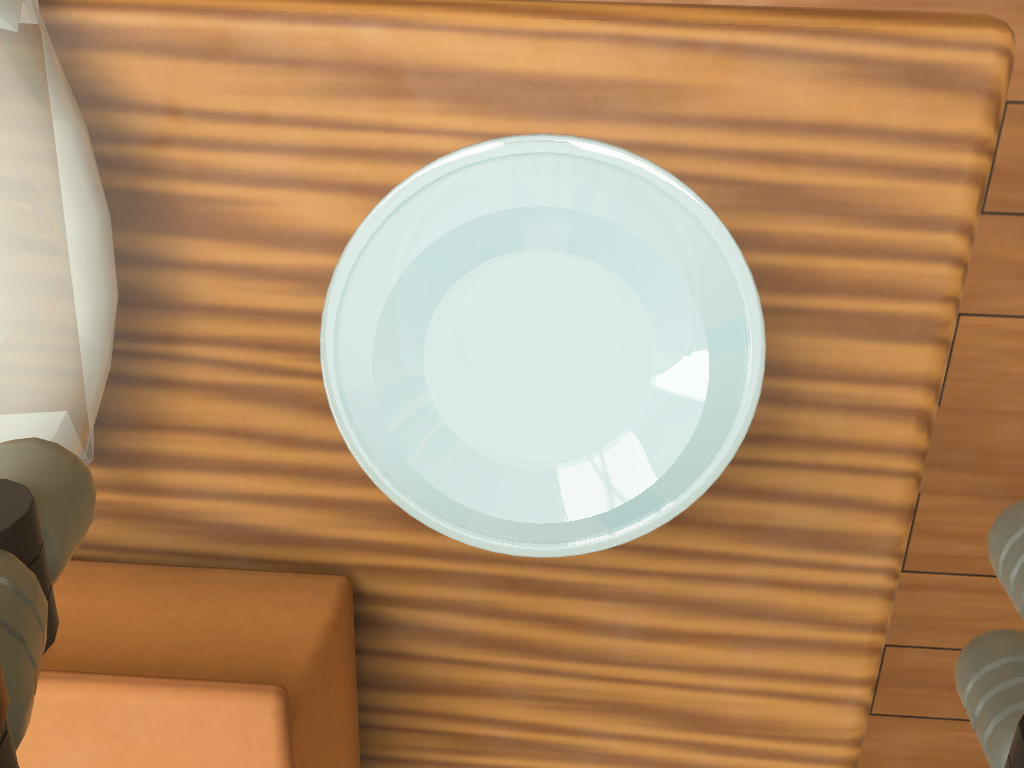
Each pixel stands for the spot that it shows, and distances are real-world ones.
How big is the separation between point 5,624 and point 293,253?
0.805 ft

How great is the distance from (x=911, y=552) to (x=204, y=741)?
1167mm

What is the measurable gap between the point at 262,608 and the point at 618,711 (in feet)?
0.625

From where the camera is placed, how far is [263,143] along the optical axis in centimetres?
35.3

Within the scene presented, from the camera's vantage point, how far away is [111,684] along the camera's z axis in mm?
295

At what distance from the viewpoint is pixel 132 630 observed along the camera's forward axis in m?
0.376

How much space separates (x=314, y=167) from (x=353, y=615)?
21.7 centimetres

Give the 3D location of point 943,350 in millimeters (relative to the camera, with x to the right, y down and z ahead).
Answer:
(187, -14, 370)

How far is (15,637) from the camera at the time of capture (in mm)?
145

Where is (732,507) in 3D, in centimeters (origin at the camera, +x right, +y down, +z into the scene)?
(10.3, 5.8, 40.0)

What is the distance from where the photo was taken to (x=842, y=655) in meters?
0.426

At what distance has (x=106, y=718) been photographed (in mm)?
295

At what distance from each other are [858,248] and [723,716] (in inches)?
9.74

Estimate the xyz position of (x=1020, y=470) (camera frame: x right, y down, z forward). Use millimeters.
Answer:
(701, 119, 1181)

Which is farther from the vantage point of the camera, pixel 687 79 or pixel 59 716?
pixel 687 79

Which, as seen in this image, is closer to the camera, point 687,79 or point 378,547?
point 687,79

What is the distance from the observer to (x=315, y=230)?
365 mm

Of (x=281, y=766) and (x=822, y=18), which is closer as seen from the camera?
(x=281, y=766)

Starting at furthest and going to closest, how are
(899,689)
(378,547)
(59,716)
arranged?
(899,689) → (378,547) → (59,716)

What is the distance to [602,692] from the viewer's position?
1.451 feet

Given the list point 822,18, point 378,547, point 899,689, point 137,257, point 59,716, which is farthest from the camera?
point 899,689

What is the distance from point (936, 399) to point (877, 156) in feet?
0.374

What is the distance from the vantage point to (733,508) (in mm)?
401
